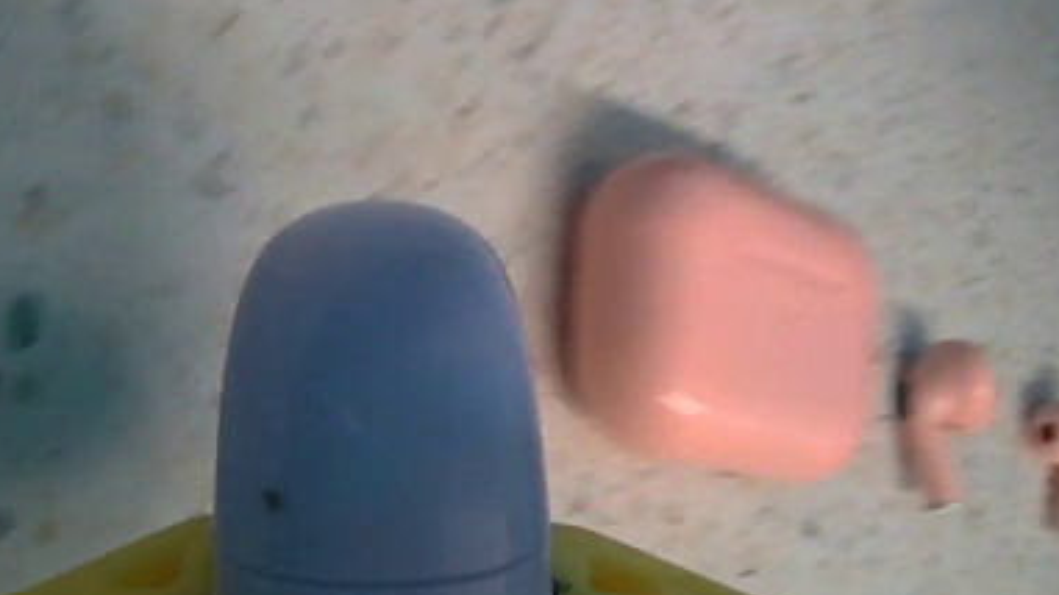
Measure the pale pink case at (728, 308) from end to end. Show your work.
Physical size ≈ 4.2 cm
Edge pixels: (700, 462), (752, 178)
Size in the image = √((752 - 700)² + (462 - 178)²) = 289 px
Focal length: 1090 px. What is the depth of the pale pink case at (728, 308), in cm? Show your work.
Distance = focal length × physical size / size in the image = 1090 × 4.2 / 289 = 15.8 cm
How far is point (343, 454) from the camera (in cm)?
6.0
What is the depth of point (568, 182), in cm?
16.3
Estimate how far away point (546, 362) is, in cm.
15.4
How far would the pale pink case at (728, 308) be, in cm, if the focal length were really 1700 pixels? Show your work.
Distance = focal length × physical size / size in the image = 1700 × 4.2 / 289 = 24.7 cm
